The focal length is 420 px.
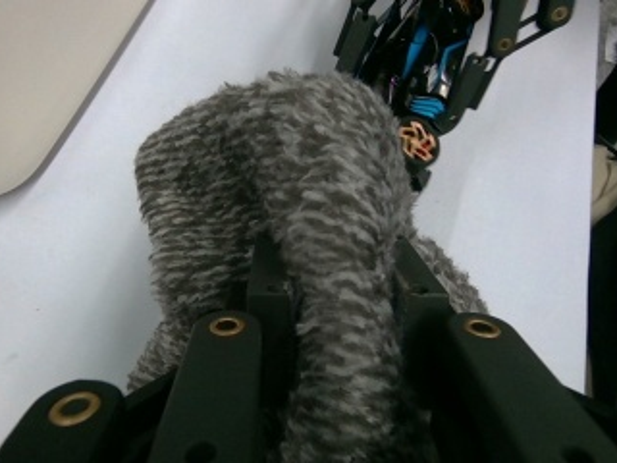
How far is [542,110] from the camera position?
26.9 cm

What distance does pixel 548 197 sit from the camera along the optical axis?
245mm

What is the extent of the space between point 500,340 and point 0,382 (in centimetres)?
19.8

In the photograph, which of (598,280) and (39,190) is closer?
(39,190)

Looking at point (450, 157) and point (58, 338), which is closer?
point (58, 338)

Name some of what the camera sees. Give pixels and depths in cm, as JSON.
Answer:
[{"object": "fuzzy grey striped knitted sock", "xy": [297, 193], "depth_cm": 8.3}]

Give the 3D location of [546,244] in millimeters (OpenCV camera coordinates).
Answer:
(130, 7, 234)

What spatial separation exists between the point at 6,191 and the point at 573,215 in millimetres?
300

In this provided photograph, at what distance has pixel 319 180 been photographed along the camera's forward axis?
0.270 feet

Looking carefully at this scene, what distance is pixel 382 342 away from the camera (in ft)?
0.24

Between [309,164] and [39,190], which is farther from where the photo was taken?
[39,190]

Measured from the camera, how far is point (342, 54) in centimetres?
19.7

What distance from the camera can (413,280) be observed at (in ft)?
0.27

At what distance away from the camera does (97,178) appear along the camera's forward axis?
8.32 inches

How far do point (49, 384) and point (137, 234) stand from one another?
7.6 centimetres

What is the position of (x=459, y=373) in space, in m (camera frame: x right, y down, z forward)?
(0.023, 0.022, 0.065)

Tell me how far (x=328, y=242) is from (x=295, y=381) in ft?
0.09

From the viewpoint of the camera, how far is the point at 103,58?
22.3 cm
